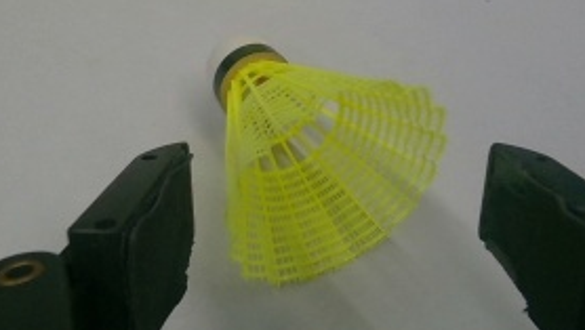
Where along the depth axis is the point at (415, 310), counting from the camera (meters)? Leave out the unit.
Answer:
0.137
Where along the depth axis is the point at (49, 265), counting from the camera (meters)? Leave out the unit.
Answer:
0.065
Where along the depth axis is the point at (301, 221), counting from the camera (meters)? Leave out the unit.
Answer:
0.145
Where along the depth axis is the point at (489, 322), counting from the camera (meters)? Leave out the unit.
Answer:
0.137
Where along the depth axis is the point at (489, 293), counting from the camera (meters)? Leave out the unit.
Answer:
0.142
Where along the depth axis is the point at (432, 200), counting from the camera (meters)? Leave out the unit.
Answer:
0.157
